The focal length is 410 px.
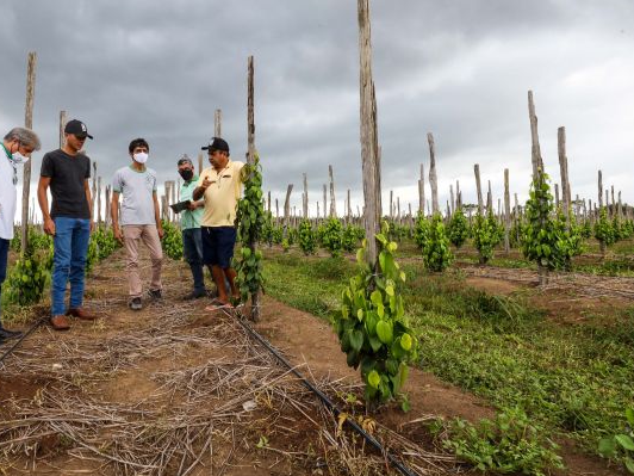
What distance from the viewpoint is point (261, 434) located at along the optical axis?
2.40m

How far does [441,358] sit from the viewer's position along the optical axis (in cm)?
415

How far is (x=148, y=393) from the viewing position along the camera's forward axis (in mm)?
2969

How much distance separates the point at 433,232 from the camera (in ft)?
36.6

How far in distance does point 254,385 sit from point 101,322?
2.58m

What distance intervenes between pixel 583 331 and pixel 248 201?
4.45 metres

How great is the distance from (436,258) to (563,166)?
21.0 ft

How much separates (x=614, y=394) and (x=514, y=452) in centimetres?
181

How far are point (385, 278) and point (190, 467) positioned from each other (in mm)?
1554

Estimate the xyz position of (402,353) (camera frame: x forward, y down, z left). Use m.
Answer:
(2.64, 0.70, -0.50)

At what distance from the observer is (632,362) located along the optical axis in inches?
175

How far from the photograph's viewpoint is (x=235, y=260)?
4.99 metres

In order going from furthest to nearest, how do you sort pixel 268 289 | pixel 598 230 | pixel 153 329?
1. pixel 598 230
2. pixel 268 289
3. pixel 153 329

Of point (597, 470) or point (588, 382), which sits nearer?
point (597, 470)

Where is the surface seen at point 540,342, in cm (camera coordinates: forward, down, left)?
(512, 118, -250)

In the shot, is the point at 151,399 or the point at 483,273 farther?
the point at 483,273

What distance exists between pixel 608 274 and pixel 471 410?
9710 millimetres

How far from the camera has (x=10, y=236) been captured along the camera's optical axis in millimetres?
3416

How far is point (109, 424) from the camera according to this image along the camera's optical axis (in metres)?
2.49

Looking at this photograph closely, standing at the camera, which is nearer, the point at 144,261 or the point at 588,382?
the point at 588,382

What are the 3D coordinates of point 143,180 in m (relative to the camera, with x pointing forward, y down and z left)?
(5.32, -0.78, 2.37)

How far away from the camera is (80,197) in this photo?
4392 millimetres

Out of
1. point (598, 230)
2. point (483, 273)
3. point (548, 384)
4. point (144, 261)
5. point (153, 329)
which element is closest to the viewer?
point (548, 384)
